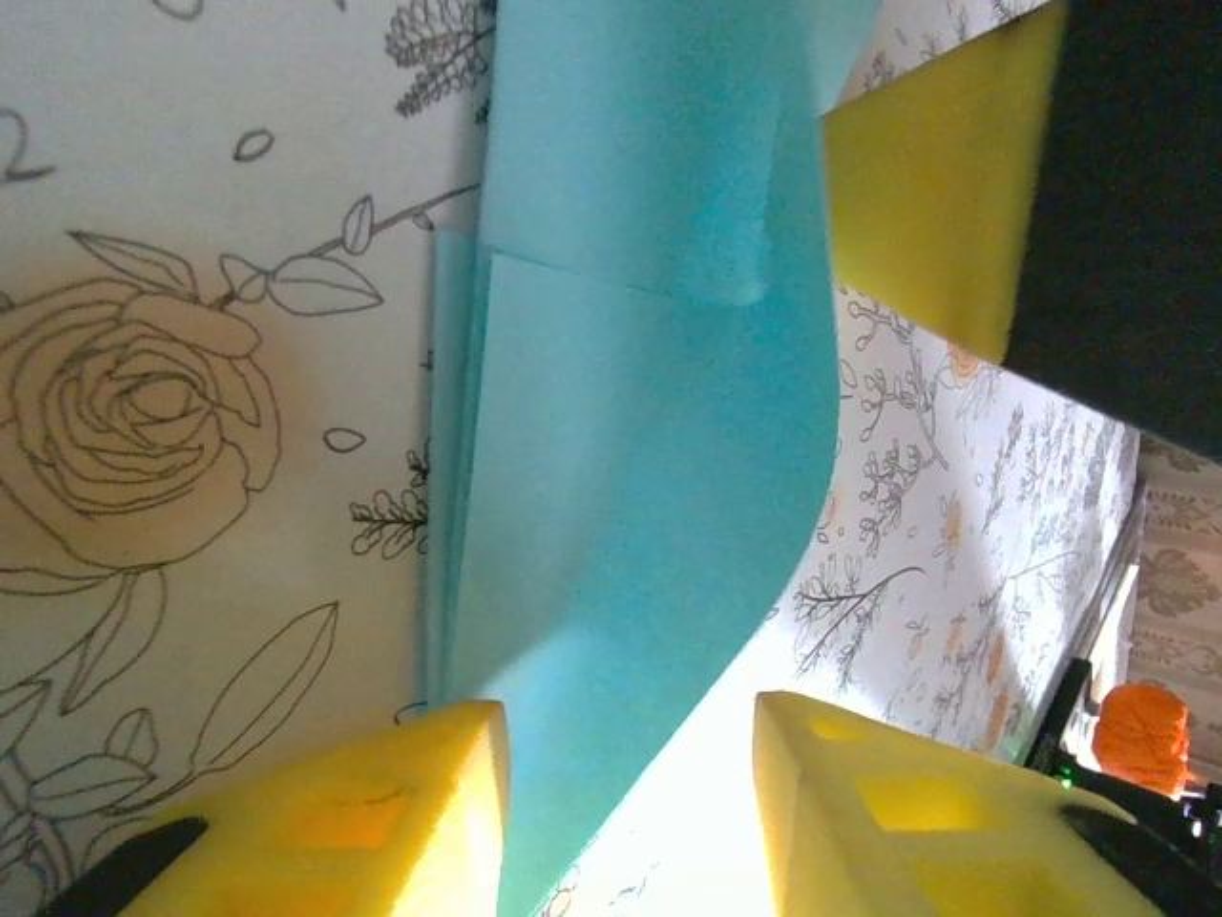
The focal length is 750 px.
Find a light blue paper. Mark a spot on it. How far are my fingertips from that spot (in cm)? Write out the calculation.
Where the fingertips would meet: pixel (631, 732), depth ≈ 9.4 cm
Light blue paper: pixel (638, 447), depth ≈ 9.9 cm
Ahead = object depth − fingertip depth = 9.9 − 9.4 = 0.5 cm
Right of the fingertips ≈ 0.1 cm
Down from the fingertips ≈ -3.6 cm
Straight-line distance = √(ahead² + right² + down²) = √(0.5² + 0.1² + (-3.6)²) = 3.6 cm
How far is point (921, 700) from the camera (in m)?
0.25
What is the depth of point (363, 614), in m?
0.09
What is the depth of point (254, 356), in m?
0.07
